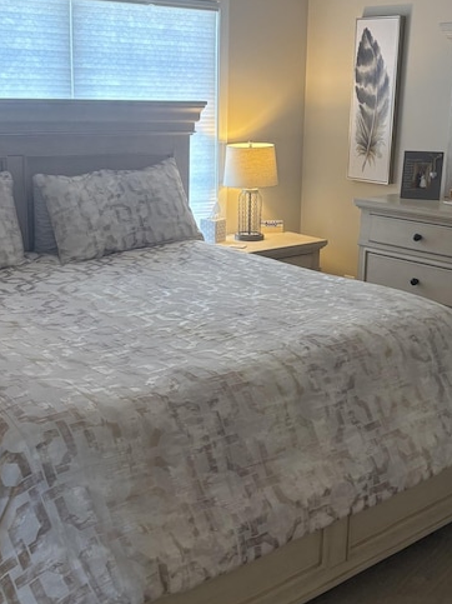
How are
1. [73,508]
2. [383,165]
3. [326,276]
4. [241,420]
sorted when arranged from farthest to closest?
1. [383,165]
2. [326,276]
3. [241,420]
4. [73,508]

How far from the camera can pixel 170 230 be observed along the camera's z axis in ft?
11.9

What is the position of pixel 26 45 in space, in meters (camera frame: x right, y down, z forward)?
(-0.93, -1.19, 3.64)

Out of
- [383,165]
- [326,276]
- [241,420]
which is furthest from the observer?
[383,165]

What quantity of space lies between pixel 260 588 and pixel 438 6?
10.1 feet

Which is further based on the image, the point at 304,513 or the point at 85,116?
the point at 85,116

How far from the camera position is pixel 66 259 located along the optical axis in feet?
10.8

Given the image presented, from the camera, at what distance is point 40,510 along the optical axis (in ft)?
5.44

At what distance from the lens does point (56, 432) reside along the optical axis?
68.7 inches

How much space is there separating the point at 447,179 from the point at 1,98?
7.32 ft

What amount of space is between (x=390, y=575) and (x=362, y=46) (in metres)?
2.94

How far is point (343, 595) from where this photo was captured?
93.8 inches

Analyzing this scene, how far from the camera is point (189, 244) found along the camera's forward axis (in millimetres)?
3631

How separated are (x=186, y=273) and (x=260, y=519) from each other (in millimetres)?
1367

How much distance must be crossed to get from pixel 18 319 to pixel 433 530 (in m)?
1.50

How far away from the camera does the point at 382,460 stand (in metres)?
2.22

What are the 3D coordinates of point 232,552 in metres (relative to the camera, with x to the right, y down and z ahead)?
(0.02, 0.59, 1.89)

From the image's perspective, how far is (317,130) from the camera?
4763 mm

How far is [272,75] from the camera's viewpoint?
460 centimetres

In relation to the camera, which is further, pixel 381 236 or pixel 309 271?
pixel 381 236

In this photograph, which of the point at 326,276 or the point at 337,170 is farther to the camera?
the point at 337,170

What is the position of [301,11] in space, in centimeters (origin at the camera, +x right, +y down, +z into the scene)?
(45, -174, 462)

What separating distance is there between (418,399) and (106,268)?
140 cm
